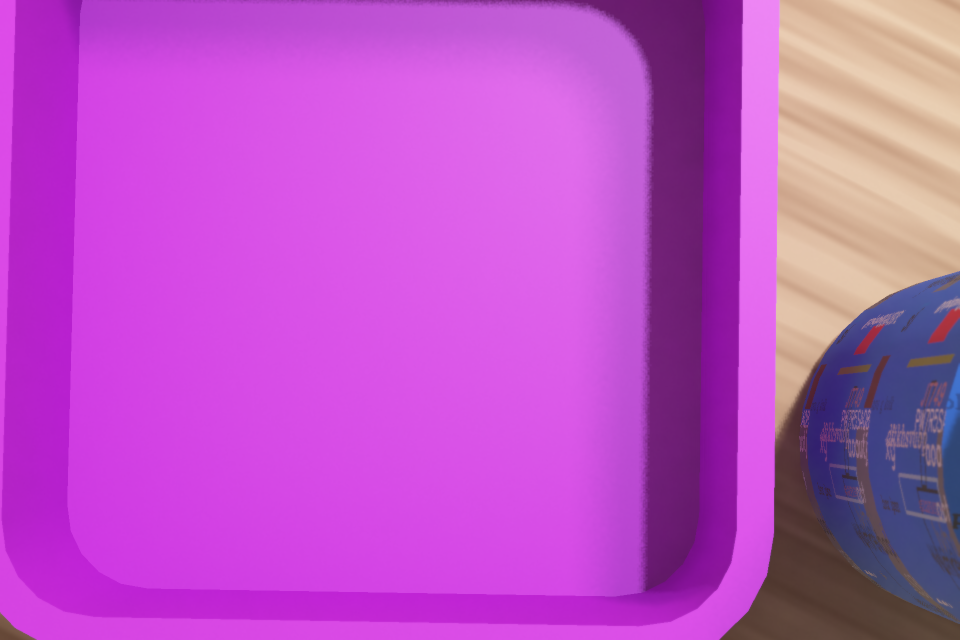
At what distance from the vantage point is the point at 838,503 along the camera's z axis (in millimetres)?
385

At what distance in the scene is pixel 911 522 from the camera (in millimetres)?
322

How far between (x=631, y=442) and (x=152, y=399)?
0.320 ft

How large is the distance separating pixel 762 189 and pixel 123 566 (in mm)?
152

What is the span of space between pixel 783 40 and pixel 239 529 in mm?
150

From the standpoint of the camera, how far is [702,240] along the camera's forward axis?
0.425 m

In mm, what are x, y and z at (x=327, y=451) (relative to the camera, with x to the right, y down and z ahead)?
(-31, 27, 423)

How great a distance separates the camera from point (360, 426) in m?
0.423

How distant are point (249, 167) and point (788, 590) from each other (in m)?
0.140

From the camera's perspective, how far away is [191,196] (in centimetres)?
42.5

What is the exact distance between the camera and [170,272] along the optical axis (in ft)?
1.393

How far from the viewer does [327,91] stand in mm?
426

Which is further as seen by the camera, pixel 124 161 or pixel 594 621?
pixel 124 161

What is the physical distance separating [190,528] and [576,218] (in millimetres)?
100

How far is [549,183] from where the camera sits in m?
0.426

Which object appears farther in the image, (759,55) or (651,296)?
(651,296)

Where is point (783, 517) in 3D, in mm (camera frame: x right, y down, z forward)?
(62, 40, 426)

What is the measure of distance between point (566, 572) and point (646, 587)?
0.016 metres

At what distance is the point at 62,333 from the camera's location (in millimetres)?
414

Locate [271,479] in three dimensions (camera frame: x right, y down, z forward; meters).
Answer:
(-0.042, 0.032, 0.423)
